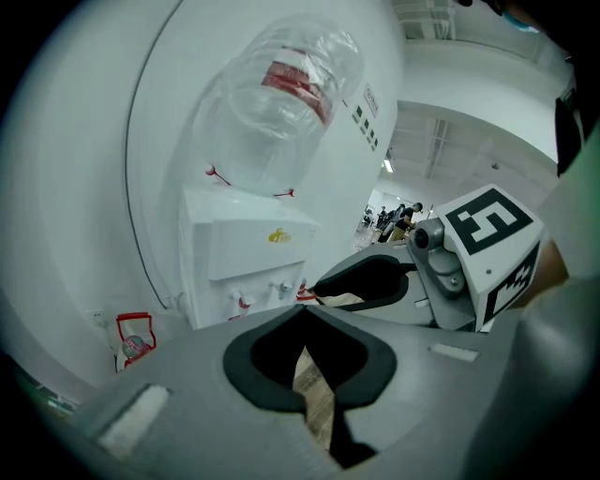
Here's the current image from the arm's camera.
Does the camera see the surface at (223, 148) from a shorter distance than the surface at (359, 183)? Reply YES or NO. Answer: YES.
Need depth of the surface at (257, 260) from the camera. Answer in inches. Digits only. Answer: 9.6
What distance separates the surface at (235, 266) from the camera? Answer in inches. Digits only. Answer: 8.5
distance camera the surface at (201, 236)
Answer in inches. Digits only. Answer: 6.2
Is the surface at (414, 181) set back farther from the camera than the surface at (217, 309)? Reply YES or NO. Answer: YES.
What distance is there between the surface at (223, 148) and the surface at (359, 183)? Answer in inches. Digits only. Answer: 42.1
